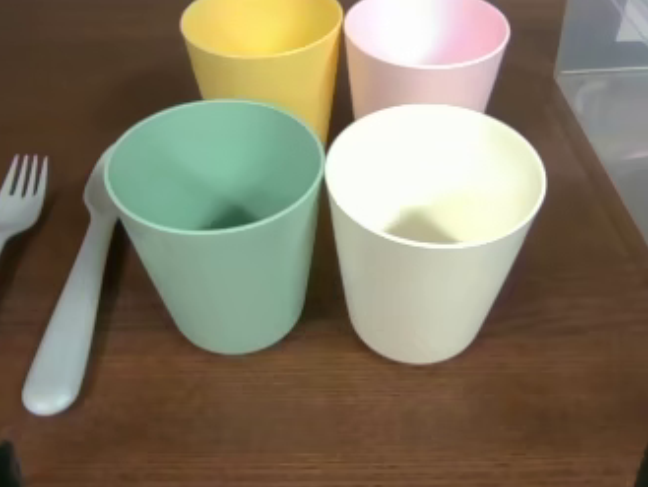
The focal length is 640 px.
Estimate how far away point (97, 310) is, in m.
0.289
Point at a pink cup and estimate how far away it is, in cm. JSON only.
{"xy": [426, 34], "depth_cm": 33.1}
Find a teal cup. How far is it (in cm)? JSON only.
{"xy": [215, 164], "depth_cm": 27.0}
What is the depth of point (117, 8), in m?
0.495
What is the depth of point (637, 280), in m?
0.300
